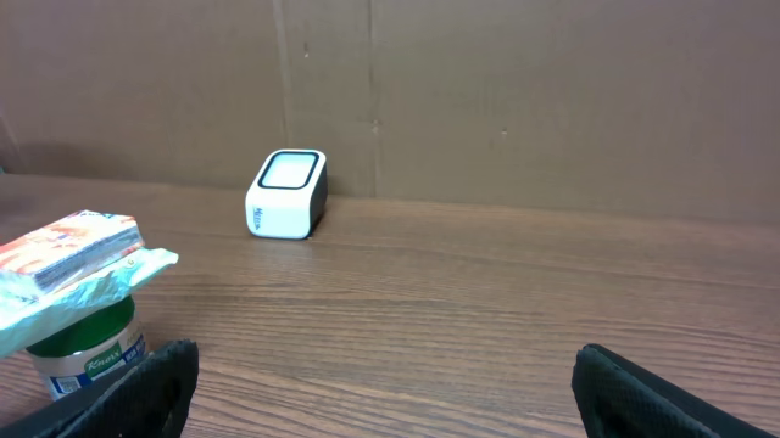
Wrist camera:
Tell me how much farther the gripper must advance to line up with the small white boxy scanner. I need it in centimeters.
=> 41.4 cm or so.
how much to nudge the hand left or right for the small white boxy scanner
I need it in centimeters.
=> For the small white boxy scanner: 13.2 cm to the left.
